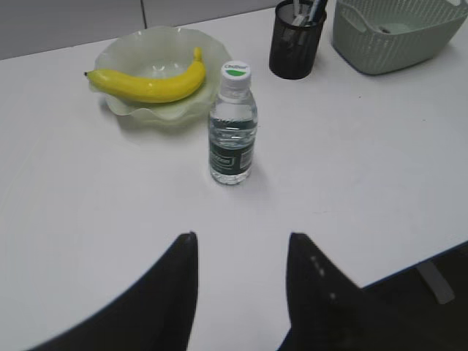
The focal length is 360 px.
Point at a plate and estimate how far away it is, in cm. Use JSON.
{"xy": [146, 55], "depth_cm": 60.7}
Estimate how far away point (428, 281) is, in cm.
105.4
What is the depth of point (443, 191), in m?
0.487
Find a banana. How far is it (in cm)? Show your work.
Location: (150, 82)
Edge pixels: (104, 92), (205, 70)
Apparent size = sqrt((205 - 104)^2 + (92 - 70)^2) = 103 px
Physical size: about 15.9 cm
Depth = focal length * physical size / apparent size = 360 * 15.9 / 103 = 55.6 cm
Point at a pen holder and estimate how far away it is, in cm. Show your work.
Location: (296, 44)
Edge pixels: (272, 35), (317, 47)
Apparent size = sqrt((317 - 272)^2 + (47 - 35)^2) = 47 px
Physical size: about 7.5 cm
Depth = focal length * physical size / apparent size = 360 * 7.5 / 47 = 57.4 cm
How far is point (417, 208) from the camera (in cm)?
47.0
